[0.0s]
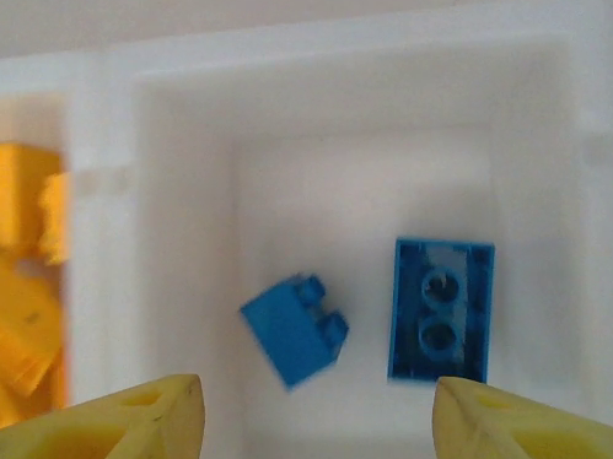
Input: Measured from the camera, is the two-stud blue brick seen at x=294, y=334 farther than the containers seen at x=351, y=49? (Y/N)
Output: Y
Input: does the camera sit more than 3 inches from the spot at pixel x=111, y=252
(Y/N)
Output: Y
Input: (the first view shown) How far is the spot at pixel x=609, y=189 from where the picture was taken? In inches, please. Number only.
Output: 4.1
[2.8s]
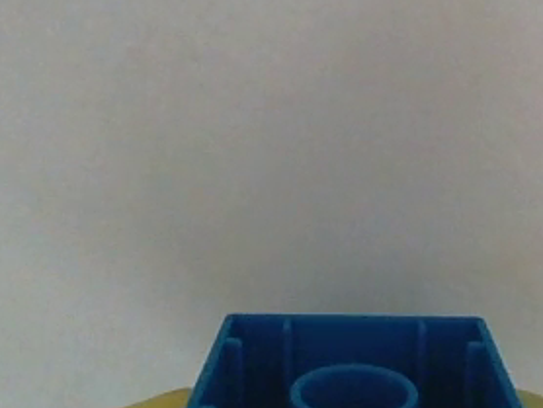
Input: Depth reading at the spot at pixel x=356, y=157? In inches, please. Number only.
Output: 4.6
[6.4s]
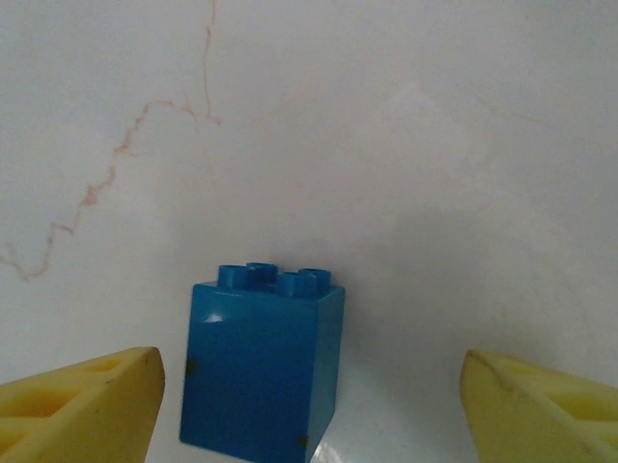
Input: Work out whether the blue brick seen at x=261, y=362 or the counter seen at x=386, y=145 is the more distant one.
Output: counter
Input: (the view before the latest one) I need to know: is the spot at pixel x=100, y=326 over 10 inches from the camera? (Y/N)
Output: N
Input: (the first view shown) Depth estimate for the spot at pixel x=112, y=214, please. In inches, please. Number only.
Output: 4.7
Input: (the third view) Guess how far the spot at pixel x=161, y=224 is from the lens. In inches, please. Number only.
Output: 5.1
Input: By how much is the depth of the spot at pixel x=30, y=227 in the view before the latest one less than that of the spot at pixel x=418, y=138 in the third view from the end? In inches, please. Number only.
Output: 2.1
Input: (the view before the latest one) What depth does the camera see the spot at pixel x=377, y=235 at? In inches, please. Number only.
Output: 4.6
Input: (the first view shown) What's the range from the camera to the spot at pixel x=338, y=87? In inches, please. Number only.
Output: 5.3
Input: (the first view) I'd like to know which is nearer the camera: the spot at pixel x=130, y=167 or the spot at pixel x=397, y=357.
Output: spot at pixel x=130, y=167
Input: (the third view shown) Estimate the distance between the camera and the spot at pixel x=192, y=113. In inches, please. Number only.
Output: 5.0
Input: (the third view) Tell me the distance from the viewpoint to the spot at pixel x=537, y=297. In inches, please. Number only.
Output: 3.8
